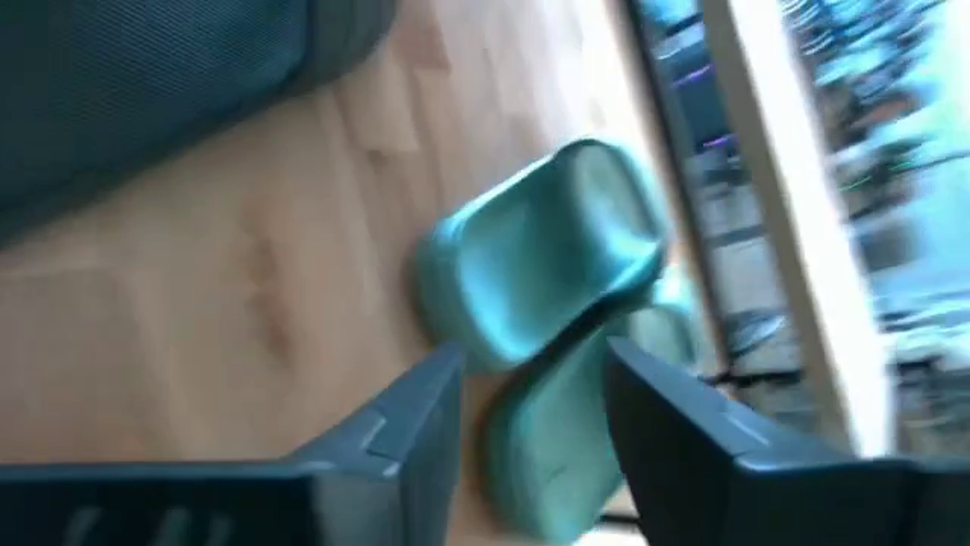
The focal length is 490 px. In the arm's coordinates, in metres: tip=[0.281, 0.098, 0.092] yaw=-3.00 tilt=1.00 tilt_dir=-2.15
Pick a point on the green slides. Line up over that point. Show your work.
Green slides: pixel (547, 260)
Where the gripper would land: (305, 390)
Gap right in the picture ≈ 0.142 m
Gap up in the picture ≈ 0.088 m
Picture right, in the arm's axes = (cos(yaw), sin(yaw)) = (cos(-3.00), sin(-3.00)) = (-0.990, -0.141)
Picture up, in the arm's axes = (-sin(yaw), cos(yaw)) = (0.141, -0.990)
Move = gap right * picture right + gap up * picture up = 0.142 * (-0.990, -0.141) + 0.088 * (0.141, -0.990) = (-0.128, -0.107) m
Goal = tip + move = (0.281, 0.098) + (-0.128, -0.107) = (0.153, -0.009) m
Length of the move = sqrt((-0.128)^2 + (-0.107)^2) = 0.167 m
Lined up before moving (within 0.02 m)? 0.167 >= 0.02, so no
